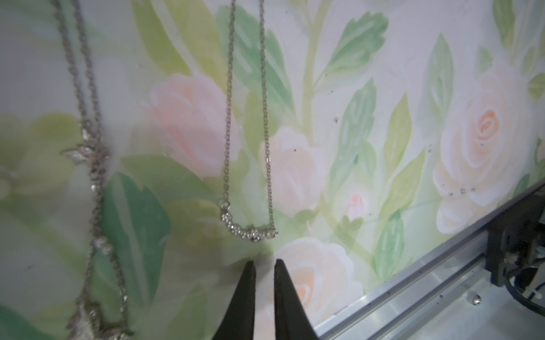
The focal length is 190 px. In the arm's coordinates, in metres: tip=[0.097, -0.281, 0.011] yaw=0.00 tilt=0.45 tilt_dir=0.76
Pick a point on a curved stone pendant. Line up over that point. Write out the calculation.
Curved stone pendant: pixel (250, 231)
Going straight down, the gripper lands at: (263, 266)
Offset right in the picture ≈ -0.007 m
Offset up in the picture ≈ 0.020 m
Picture right, in the arm's axes = (cos(yaw), sin(yaw)) = (cos(0.00), sin(0.00)) = (1.000, 0.000)
Picture up, in the arm's axes = (-sin(yaw), cos(yaw)) = (0.000, 1.000)
Move = offset right * picture right + offset up * picture up = -0.007 * (1.000, 0.000) + 0.020 * (0.000, 1.000) = (-0.007, 0.020) m
New position = tip + move = (0.097, -0.281) + (-0.007, 0.020) = (0.090, -0.261) m
Length of the move = sqrt((-0.007)^2 + 0.020^2) = 0.021 m
Lined up before moving (within 0.02 m)? 0.021 >= 0.02, so no
